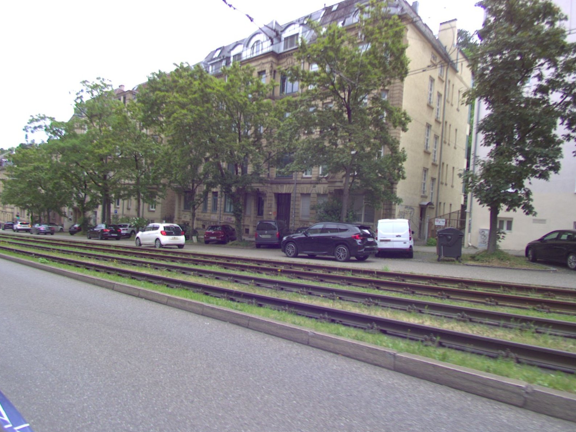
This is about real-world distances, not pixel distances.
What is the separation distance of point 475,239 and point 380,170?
6589 millimetres

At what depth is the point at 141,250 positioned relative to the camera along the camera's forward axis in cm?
1490

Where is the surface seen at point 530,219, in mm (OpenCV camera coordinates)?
(12582, 164, 19024)

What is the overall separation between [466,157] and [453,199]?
5643mm

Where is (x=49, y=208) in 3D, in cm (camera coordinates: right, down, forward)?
(-3835, -112, 5713)

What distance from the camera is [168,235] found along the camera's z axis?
63.9ft

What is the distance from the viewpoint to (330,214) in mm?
19911

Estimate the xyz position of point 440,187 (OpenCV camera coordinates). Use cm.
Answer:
(1283, -228, 3069)

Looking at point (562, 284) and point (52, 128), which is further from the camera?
point (52, 128)

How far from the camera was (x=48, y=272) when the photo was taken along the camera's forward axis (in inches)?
364

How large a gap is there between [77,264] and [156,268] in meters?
2.21

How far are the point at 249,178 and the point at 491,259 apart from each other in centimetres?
1730

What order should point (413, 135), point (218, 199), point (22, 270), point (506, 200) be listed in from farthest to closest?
point (218, 199), point (413, 135), point (506, 200), point (22, 270)

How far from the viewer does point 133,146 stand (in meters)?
30.7

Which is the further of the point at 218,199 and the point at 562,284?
the point at 218,199

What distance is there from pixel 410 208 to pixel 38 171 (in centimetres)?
4816

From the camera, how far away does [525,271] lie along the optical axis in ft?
39.4

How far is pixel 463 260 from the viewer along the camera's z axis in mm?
15211

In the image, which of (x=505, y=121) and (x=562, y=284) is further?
(x=505, y=121)

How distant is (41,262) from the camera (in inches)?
422

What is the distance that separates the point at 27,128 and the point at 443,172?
3842 centimetres

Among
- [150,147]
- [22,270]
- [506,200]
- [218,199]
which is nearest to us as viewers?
[22,270]

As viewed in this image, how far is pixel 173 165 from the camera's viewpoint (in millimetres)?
26899
